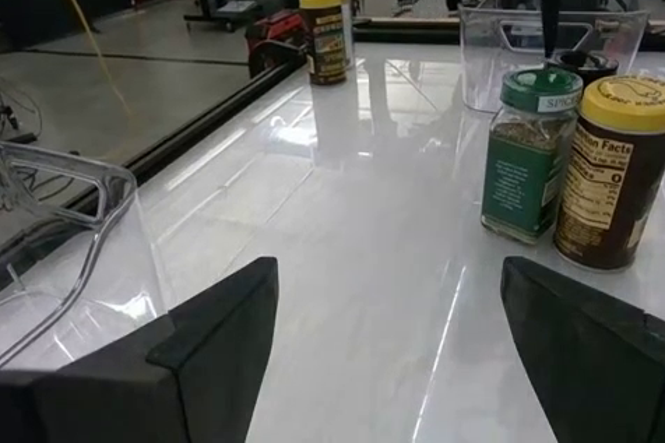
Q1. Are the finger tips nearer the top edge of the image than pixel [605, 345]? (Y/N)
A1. Y

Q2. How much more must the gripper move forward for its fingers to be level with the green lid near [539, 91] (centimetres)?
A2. about 15.9 cm

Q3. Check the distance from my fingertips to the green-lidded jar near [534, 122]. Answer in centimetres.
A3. about 18.7 cm

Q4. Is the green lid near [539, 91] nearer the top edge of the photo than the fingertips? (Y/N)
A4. Y

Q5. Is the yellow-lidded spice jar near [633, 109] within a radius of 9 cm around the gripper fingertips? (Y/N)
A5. N

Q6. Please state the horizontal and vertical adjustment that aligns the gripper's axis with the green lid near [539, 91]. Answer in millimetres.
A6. 94 mm right; 25 mm up

